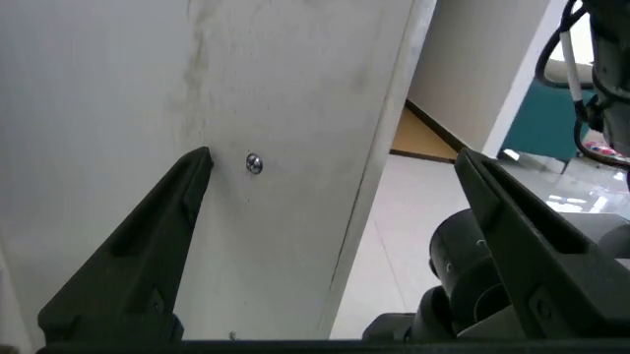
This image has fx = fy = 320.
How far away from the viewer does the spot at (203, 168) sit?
118mm
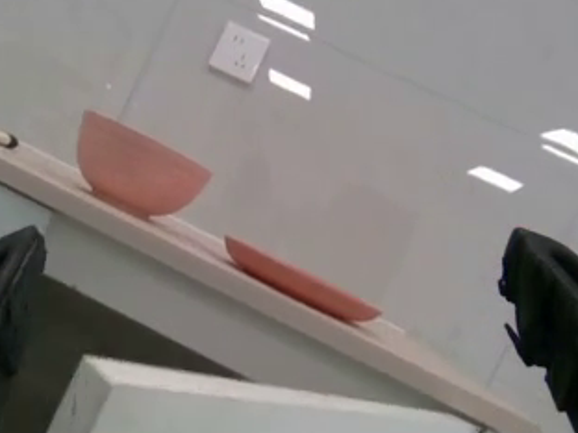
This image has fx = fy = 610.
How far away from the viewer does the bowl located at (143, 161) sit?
560mm
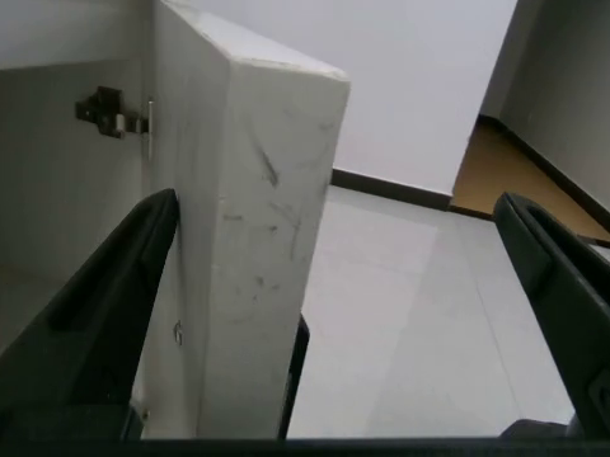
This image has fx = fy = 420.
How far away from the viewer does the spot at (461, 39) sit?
1665mm
